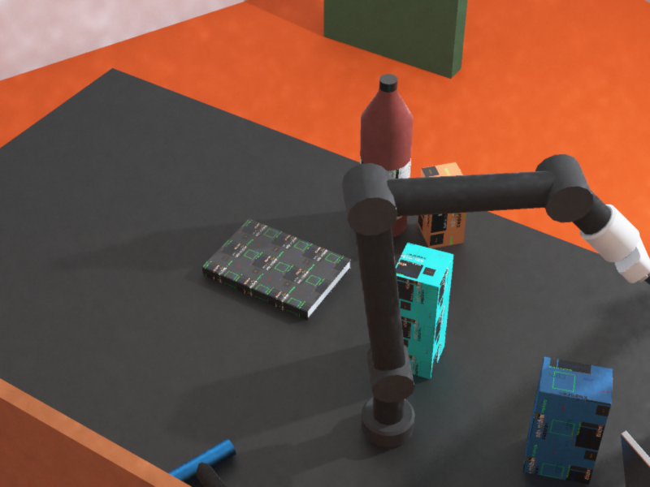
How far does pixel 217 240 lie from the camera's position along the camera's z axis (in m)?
1.901

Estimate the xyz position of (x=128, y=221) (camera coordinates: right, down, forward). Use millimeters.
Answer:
(-359, -41, 1941)

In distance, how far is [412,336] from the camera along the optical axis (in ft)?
5.282

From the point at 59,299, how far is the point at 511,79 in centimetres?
248.5

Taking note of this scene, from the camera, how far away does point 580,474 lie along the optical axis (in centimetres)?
150.2

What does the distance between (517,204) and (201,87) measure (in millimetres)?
2693

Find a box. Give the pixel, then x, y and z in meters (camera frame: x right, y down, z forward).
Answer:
(424,304), at (0.146, 0.090, 1.555)

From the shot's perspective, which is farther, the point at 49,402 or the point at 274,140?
the point at 274,140

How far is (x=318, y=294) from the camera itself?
1.770 meters

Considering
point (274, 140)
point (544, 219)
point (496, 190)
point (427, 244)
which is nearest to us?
point (496, 190)

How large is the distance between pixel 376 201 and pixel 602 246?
328mm

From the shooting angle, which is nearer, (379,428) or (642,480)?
(642,480)

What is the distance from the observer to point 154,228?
1.926 metres

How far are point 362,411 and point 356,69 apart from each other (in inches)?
99.97

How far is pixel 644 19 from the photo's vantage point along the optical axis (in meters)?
4.193

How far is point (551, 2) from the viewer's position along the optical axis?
4.300 meters

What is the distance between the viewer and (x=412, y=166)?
3.517 m

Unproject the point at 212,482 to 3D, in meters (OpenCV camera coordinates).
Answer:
(-0.158, 0.337, 1.491)
